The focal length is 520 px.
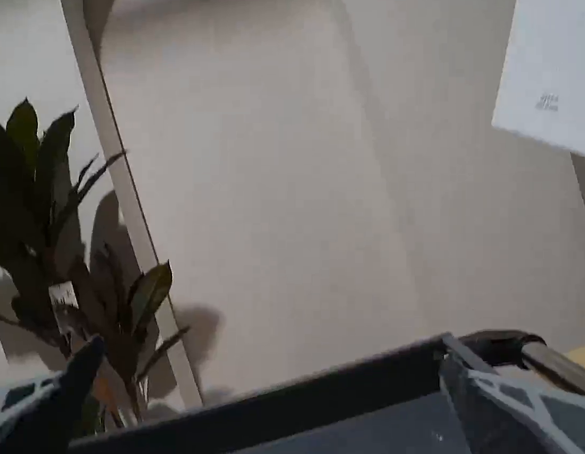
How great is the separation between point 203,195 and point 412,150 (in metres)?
0.669

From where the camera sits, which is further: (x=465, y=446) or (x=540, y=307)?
(x=540, y=307)

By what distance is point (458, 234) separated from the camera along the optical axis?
4.850ft

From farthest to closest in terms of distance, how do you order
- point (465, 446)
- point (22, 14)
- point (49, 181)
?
point (22, 14)
point (49, 181)
point (465, 446)

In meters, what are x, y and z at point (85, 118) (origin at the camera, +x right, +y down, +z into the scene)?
(-0.599, -0.316, 1.461)

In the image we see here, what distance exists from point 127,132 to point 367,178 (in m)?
0.793

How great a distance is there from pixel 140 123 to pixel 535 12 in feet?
4.847

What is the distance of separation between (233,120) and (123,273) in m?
0.594

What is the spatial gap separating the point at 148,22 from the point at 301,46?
50.7 centimetres

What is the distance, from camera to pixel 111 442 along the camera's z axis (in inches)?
20.32

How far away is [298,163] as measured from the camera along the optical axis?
5.430ft

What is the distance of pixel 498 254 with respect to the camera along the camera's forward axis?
58.24 inches

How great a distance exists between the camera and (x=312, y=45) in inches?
64.55

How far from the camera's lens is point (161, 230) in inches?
65.82

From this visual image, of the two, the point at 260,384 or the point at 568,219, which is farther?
the point at 260,384

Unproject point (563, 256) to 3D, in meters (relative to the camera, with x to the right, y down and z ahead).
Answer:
(0.792, 0.084, 1.477)

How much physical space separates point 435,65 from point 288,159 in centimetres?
52.1

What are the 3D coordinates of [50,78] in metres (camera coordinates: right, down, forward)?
(-0.711, -0.439, 1.459)

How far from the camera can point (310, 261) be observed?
5.466 ft

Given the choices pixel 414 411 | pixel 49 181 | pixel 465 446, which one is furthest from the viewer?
pixel 49 181

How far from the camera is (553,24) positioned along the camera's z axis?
0.334 meters

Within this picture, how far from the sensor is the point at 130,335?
1420mm

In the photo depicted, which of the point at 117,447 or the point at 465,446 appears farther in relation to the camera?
the point at 117,447
